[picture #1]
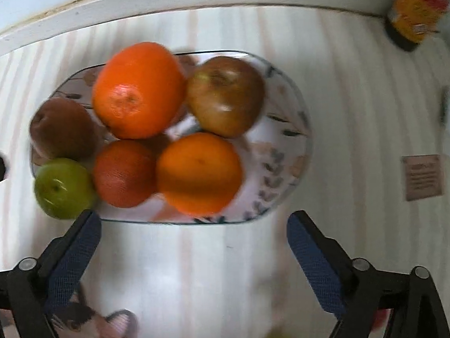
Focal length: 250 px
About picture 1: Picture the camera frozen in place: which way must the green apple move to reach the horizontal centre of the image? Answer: Right
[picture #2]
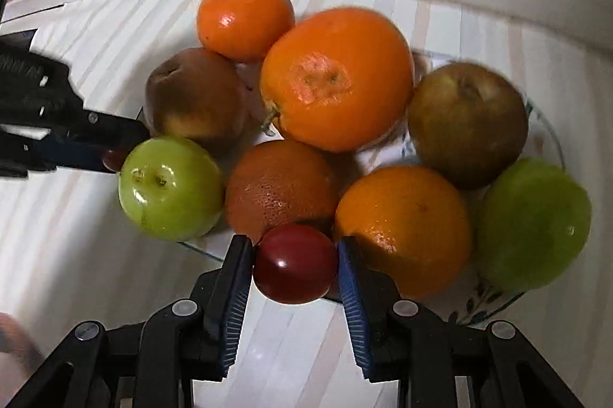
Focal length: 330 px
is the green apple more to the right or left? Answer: Left
